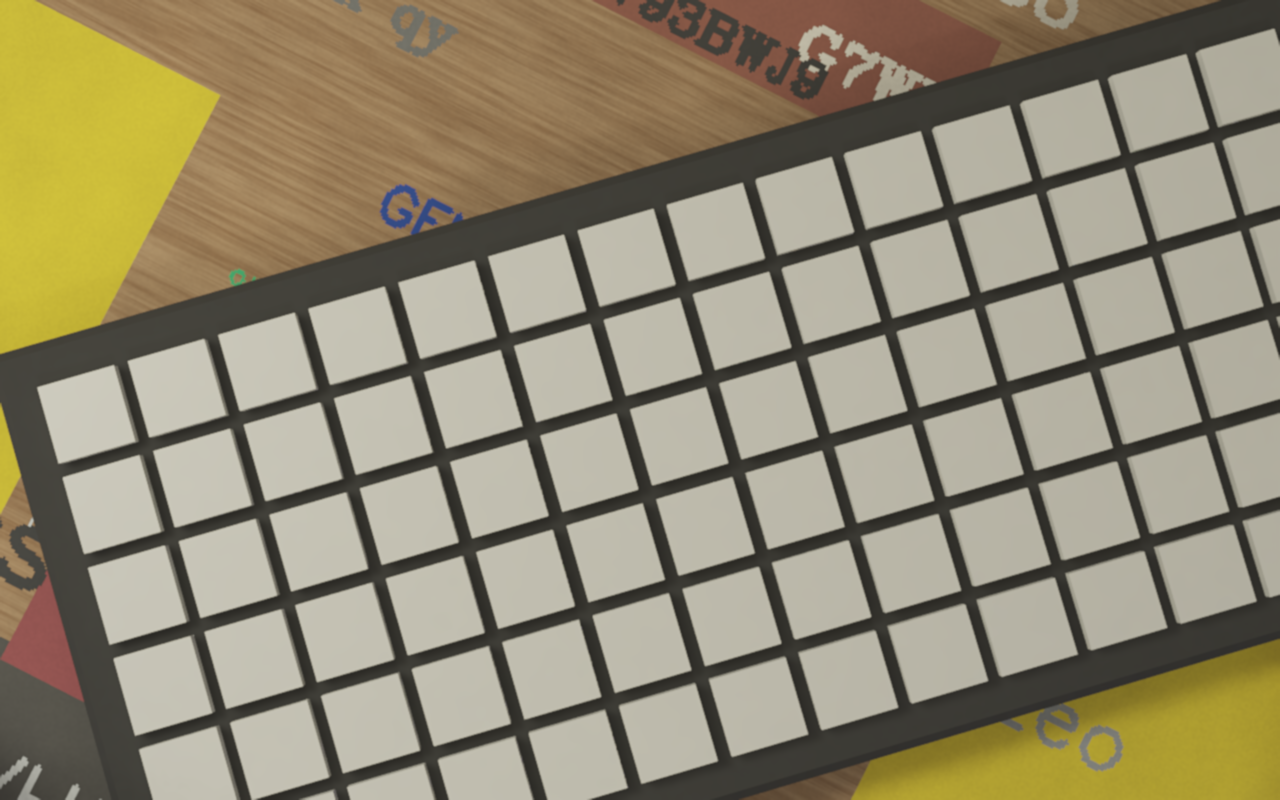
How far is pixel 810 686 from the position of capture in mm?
395

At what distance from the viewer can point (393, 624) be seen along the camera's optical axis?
1.304 ft

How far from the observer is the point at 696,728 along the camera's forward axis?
0.394 meters

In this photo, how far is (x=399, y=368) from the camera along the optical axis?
0.400 meters

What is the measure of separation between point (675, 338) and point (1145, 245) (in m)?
0.099

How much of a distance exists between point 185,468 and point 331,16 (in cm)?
10.1

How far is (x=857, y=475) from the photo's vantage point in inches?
15.62

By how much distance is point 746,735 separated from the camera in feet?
1.294

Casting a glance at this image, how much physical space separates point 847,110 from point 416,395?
0.350 ft

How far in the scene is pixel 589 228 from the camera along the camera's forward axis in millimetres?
398

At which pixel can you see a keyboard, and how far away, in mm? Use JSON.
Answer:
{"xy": [698, 453], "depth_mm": 397}

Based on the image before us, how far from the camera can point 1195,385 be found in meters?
0.401

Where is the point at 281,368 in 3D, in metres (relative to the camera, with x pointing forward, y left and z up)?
(0.397, 0.073, 0.006)

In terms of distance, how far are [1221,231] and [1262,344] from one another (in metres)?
0.025

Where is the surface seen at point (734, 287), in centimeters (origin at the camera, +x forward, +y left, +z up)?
(39.8, -1.9, 2.3)
